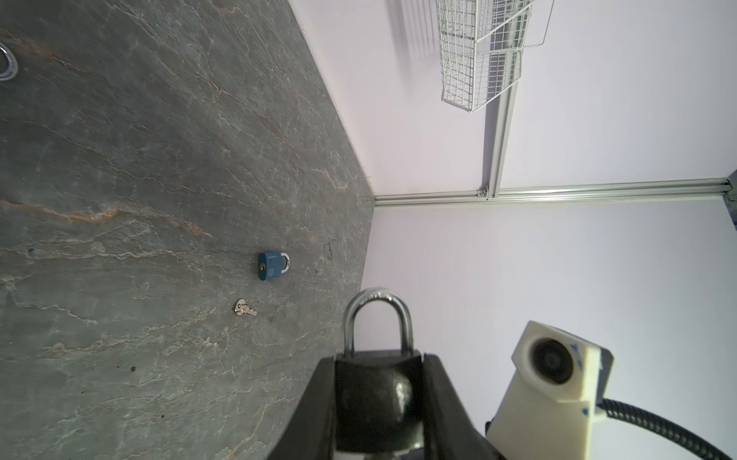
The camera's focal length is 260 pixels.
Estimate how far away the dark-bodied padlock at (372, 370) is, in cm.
8.8
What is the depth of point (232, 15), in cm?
34.0
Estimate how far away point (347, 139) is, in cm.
71.1
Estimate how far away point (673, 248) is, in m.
0.665
